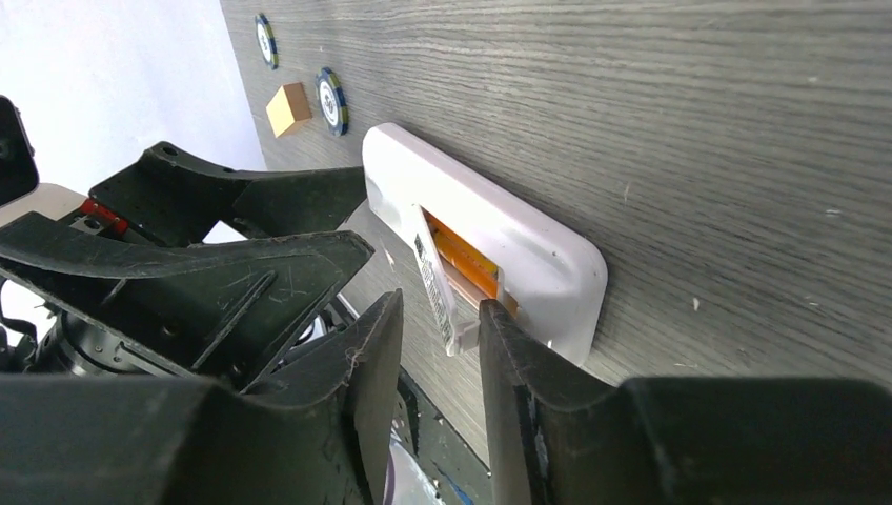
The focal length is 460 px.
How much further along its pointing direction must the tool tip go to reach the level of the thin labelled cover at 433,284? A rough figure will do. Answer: ~1 centimetre
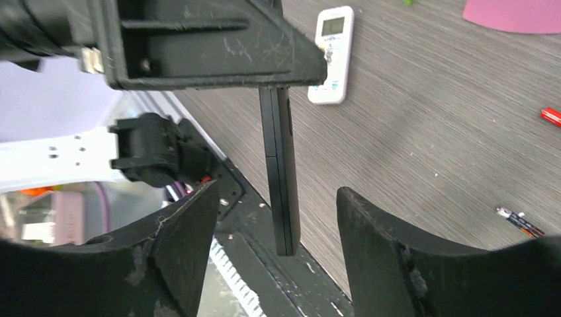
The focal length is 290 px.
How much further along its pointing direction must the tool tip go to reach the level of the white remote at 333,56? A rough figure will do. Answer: ~26 centimetres
